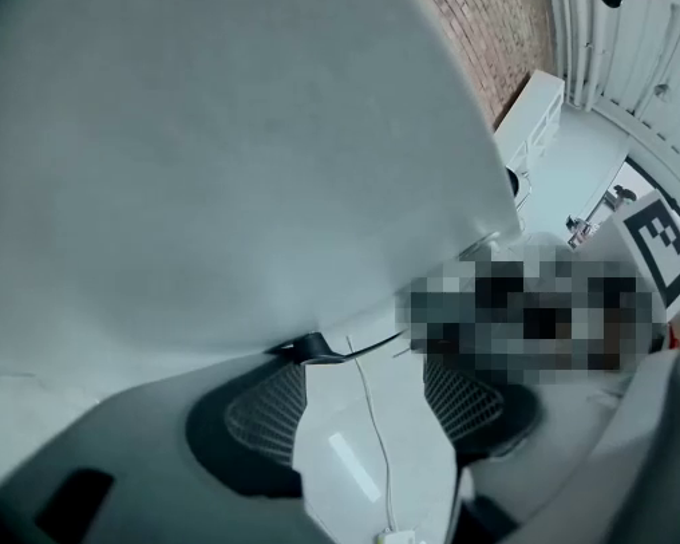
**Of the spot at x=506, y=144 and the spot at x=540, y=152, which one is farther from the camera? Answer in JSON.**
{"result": "spot at x=540, y=152"}

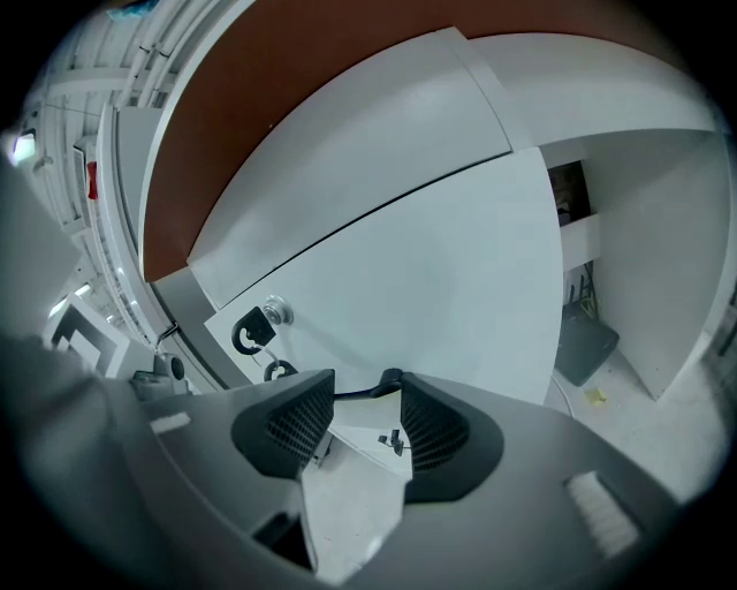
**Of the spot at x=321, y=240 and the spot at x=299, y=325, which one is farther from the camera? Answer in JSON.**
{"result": "spot at x=299, y=325"}

